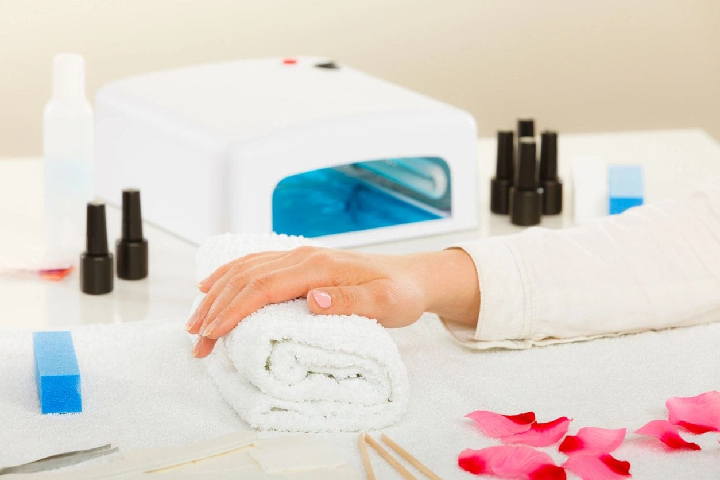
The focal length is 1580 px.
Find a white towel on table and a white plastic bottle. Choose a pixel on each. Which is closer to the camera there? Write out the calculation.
White towel on table: pixel (302, 359), depth ~ 101.7 cm
White plastic bottle: pixel (67, 159), depth ~ 133.3 cm
Compare the depths: 101.7 < 133.3
Answer: white towel on table
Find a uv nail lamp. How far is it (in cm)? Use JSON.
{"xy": [288, 153], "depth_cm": 131.4}
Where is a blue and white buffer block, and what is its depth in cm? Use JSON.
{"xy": [57, 372], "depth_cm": 104.4}
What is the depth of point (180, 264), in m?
1.319
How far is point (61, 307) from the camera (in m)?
1.222
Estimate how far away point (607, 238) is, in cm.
119.4
